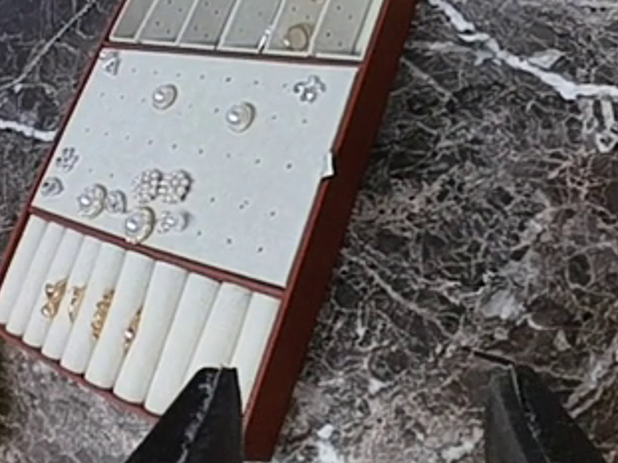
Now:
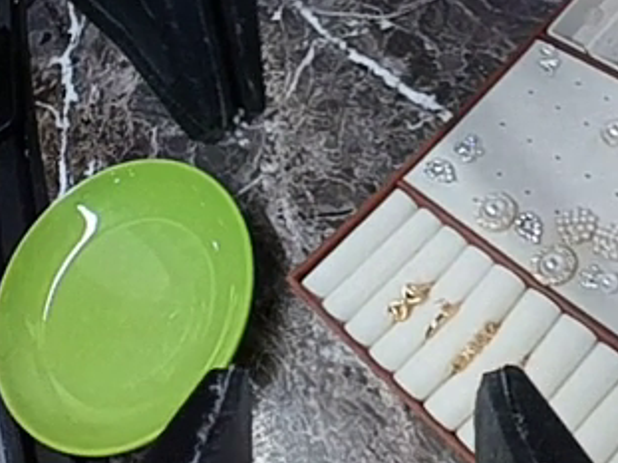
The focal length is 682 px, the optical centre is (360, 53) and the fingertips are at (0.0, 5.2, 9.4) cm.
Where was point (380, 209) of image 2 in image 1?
[24, 236]
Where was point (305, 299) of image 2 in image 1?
out of view
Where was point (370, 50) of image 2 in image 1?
[11, 114]
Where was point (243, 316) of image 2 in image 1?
out of view
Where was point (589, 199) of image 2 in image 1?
[153, 160]
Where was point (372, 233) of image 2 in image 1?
[23, 257]
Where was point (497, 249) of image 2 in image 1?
[100, 230]
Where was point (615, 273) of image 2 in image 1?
[181, 212]
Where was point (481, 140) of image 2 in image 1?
[75, 149]
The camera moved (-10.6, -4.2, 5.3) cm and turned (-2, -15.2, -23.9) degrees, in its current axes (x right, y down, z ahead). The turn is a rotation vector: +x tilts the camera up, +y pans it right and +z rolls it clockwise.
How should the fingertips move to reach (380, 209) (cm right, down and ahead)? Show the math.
Same point in image 1: (24, 236)
Lens distortion: too large to triangulate
Depth by eye ~ 26.8 cm
Right of the camera ~ 0.8 cm
Down from the camera ~ 6.3 cm
Offset = (right, down, depth) - fingertips = (0.8, 6.3, 26.8) - (0.0, 5.2, 9.4) = (0.8, 1.1, 17.4) cm
Is that point where the fingertips would close? no
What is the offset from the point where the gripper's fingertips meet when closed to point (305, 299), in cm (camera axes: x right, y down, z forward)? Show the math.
Same point in image 1: out of view, so can't triangulate
Depth by eye ~ 25.0 cm
Right of the camera ~ -2.1 cm
Down from the camera ~ 9.4 cm
Offset = (right, down, depth) - fingertips = (-2.1, 9.4, 25.0) - (0.0, 5.2, 9.4) = (-2.1, 4.2, 15.6) cm
Is that point where the fingertips would close? no
